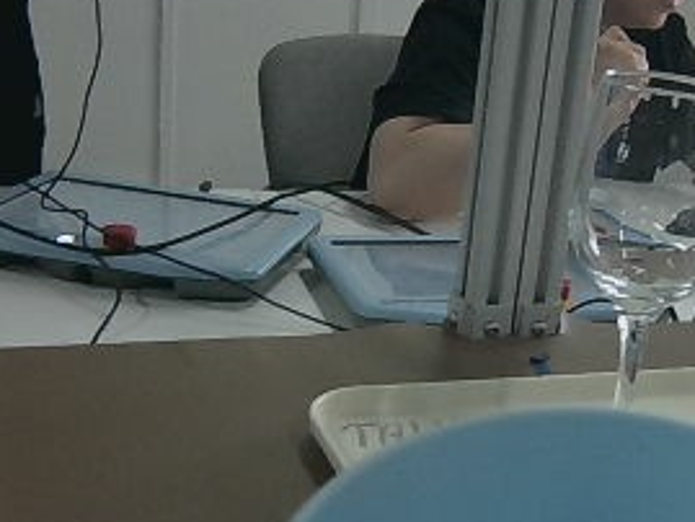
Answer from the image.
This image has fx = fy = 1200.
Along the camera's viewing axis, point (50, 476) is 21.3 inches out.
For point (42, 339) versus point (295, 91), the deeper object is point (295, 91).
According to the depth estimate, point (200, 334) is 38.3 inches from the camera.
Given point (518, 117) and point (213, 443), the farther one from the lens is point (518, 117).
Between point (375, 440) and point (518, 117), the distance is 8.4 inches.
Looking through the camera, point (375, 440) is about 23.3 inches away.
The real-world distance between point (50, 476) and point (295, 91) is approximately 46.4 inches.
